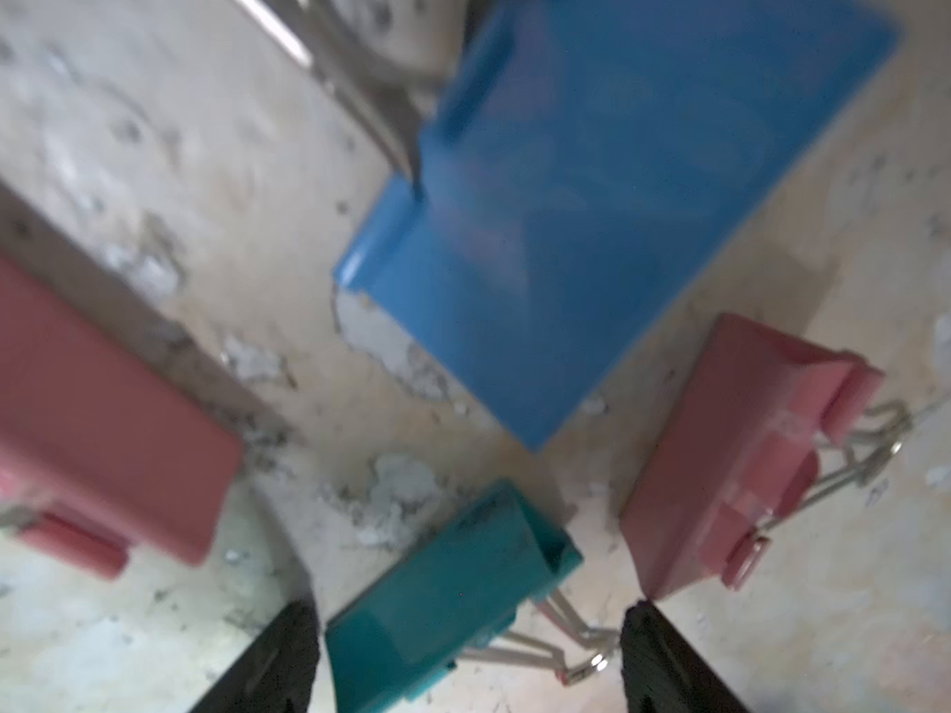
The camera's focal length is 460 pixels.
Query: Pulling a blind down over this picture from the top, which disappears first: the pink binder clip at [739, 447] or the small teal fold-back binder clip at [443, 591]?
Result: The pink binder clip
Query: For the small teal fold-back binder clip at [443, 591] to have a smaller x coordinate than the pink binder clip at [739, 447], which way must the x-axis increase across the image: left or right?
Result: Right
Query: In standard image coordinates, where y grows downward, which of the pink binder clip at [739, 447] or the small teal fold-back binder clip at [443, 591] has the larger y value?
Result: The small teal fold-back binder clip
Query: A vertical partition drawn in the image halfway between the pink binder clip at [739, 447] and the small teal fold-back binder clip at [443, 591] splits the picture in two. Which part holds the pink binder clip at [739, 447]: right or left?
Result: Right
